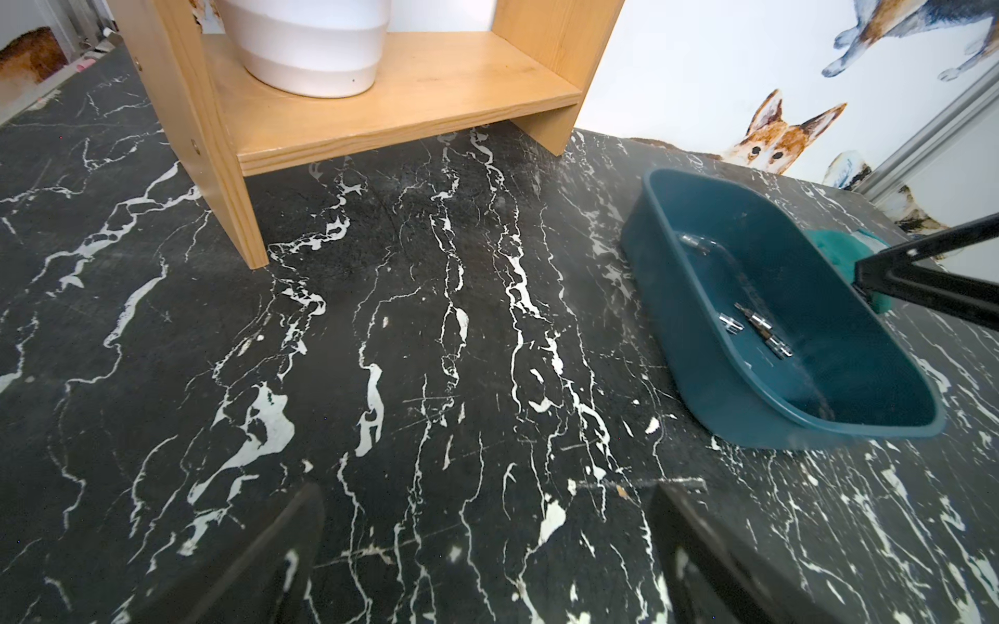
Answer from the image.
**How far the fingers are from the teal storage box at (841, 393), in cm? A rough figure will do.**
Right now, the teal storage box at (841, 393) is 33 centimetres from the gripper tips.

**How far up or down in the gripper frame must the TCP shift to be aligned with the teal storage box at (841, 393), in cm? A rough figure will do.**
For the arm to point straight at the teal storage box at (841, 393), its up/down shift in the tool frame is 10 centimetres down.

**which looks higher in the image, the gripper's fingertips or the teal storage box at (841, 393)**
In the image, the teal storage box at (841, 393) appears higher than the gripper's fingertips.

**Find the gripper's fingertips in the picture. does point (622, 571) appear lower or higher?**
In the picture, point (622, 571) appears lower than the gripper's fingertips.

